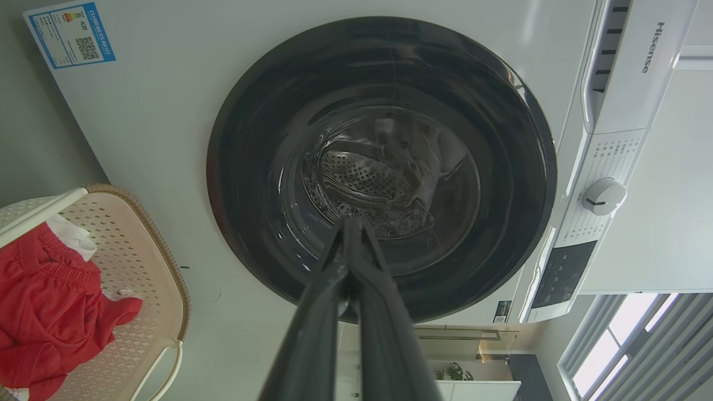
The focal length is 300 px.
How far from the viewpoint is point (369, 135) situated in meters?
0.442

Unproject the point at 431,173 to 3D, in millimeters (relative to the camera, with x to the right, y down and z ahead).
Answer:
(114, -40, 448)

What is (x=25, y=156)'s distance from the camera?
0.380 metres

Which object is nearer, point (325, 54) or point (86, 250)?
point (325, 54)

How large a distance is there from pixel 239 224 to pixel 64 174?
292mm

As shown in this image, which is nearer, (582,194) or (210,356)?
(582,194)

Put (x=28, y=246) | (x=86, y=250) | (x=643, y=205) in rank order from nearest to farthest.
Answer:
(x=28, y=246)
(x=86, y=250)
(x=643, y=205)

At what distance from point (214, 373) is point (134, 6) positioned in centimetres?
89.7

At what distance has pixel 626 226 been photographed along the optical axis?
0.526 meters

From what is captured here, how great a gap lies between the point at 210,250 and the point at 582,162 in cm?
62.0

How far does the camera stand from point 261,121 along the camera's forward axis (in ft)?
1.270

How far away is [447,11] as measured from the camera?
331mm

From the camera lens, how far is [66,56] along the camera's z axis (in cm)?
38.4

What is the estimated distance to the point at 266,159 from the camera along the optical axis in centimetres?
42.1

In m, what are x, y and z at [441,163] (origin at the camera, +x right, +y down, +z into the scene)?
(0.122, -0.053, 0.431)

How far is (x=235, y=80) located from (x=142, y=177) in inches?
9.36

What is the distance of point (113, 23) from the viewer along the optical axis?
1.188 ft

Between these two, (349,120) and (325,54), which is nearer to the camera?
(325,54)

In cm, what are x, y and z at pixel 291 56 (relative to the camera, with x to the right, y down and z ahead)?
(-7.5, -16.7, 34.5)

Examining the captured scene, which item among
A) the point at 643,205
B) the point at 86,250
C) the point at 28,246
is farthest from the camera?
the point at 643,205

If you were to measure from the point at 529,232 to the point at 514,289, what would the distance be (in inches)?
6.85

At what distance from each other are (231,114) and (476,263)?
420mm

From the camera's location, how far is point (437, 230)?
0.486m
